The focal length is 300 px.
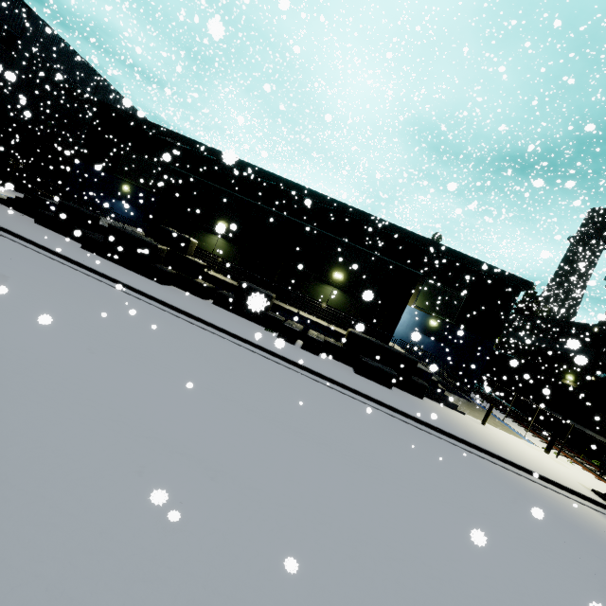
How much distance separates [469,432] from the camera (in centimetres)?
1362

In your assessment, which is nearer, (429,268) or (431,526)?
(431,526)

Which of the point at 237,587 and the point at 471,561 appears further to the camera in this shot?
the point at 471,561

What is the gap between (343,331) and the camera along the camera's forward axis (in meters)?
18.0

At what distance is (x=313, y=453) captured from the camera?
687cm

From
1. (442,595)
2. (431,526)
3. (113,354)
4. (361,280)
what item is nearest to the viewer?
(442,595)

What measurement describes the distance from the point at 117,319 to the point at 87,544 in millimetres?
7560

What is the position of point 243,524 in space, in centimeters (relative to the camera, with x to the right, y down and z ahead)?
(-83, 311, 426)

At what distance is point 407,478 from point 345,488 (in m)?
2.42

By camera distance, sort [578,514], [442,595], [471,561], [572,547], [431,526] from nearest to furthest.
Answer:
[442,595]
[471,561]
[431,526]
[572,547]
[578,514]

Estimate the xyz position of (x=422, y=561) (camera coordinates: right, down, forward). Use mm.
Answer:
(1994, 4310, 5043)

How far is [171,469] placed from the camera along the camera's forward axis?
4.66 meters

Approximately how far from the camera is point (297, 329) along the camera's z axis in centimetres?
1545

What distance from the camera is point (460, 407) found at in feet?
62.9

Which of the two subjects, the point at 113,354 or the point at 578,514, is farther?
the point at 578,514

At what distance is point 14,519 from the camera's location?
10.3ft

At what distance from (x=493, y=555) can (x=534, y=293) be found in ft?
169

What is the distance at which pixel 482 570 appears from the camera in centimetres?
547

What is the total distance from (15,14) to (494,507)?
4460cm

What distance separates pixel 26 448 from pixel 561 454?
80.4 ft

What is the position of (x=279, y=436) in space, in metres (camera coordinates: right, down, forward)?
(-0.53, 3.06, 6.91)

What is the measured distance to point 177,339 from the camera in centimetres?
1008

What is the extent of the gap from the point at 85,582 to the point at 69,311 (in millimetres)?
7738
